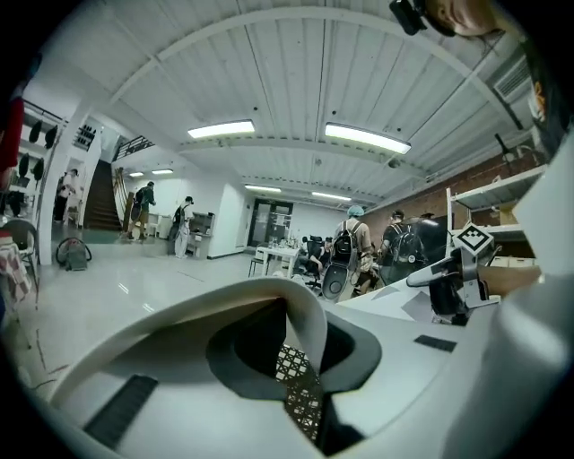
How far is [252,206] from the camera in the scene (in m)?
4.741

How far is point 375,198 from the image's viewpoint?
12.944 ft

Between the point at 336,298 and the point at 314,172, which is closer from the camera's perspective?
the point at 336,298

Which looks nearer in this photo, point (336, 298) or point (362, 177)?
point (336, 298)

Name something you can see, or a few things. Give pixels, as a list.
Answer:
- cloth (310, 309)

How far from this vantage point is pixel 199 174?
378.2 centimetres

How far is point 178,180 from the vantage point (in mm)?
3772

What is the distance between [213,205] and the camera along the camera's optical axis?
3.714 meters

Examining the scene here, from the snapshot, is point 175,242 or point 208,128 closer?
point 208,128

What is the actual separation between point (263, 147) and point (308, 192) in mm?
2222

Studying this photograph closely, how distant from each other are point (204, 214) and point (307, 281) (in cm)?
341.4

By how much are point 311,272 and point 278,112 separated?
3021 millimetres

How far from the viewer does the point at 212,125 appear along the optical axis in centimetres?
155.8

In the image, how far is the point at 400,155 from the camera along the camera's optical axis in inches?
75.42

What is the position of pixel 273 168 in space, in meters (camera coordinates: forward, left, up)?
(3.572, 0.430, 1.770)

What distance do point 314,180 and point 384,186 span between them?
202.9cm

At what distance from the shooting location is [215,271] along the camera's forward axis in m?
2.834

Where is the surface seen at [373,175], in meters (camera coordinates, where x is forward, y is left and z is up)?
(2.858, -2.050, 1.367)
